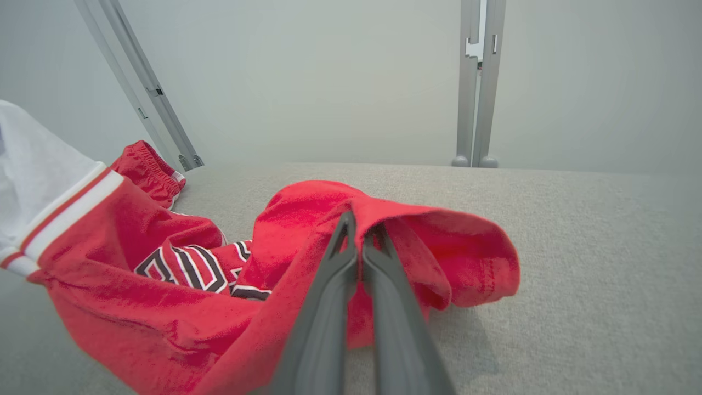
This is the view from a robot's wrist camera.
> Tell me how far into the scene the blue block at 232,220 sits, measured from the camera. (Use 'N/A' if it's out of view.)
N/A
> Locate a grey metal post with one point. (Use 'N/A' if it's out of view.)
467,95
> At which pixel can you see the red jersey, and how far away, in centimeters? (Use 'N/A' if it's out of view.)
165,307, 17.9 cm
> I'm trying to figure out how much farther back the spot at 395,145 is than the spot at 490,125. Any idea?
11.2 cm
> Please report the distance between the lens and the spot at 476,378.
17.3 cm
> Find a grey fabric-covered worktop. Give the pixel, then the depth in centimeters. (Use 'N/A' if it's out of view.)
603,247, 23.5 cm
